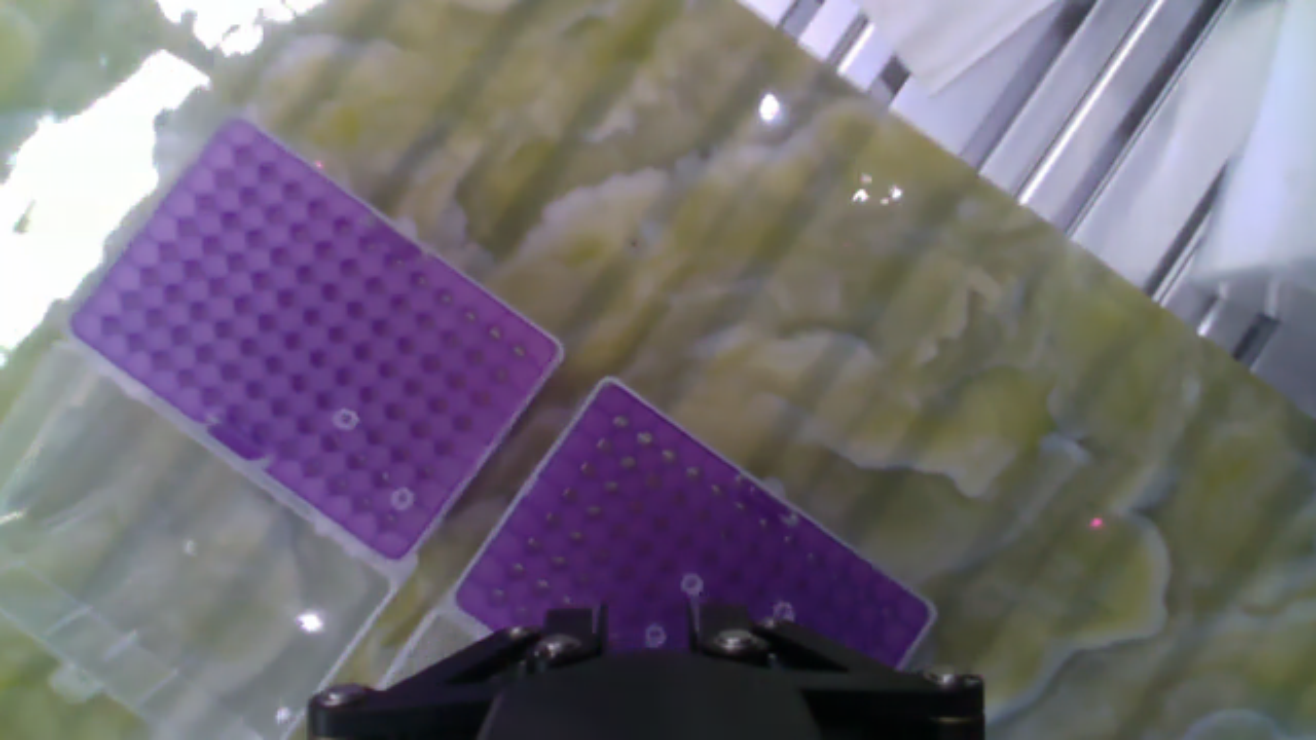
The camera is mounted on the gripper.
estimated width of the purple rack near <354, 368> - 7.9 centimeters.
the purple rack near <354, 368> camera depth - 27.2 centimeters.
longest extent of the purple rack near <354, 368> - 11.9 centimeters.
